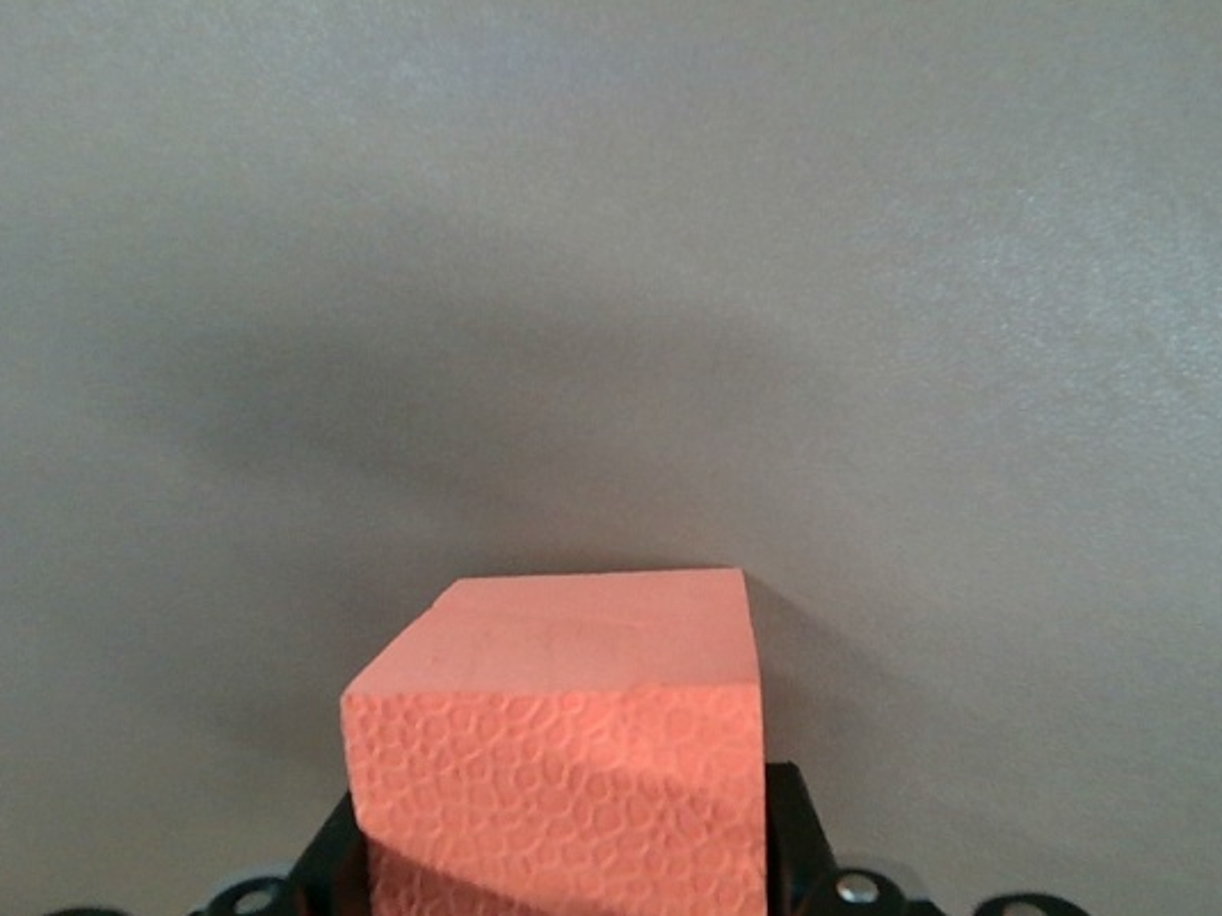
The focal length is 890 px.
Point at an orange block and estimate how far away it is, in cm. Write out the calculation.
Pixel: (556, 734)
Edges: (358, 809), (762, 792)
Apparent span = sqrt((762 - 358)^2 + (809 - 792)^2) = 404 px
Actual span ≈ 5.8 cm
Depth = focal length * actual span / apparent span = 890 * 5.8 / 404 = 12.8 cm
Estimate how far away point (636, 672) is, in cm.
12.8
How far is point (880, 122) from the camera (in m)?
0.160
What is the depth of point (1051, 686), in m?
0.172
